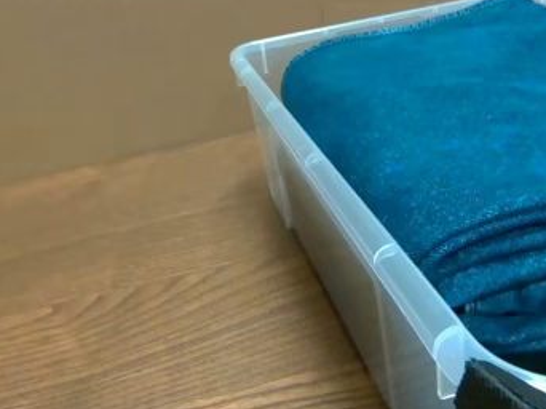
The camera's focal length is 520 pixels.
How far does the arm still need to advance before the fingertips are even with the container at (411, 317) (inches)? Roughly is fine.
2
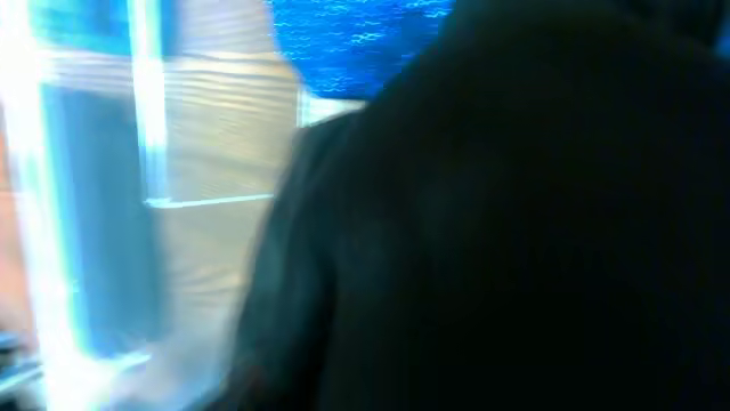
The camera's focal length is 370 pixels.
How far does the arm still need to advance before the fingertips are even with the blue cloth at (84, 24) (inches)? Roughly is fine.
12
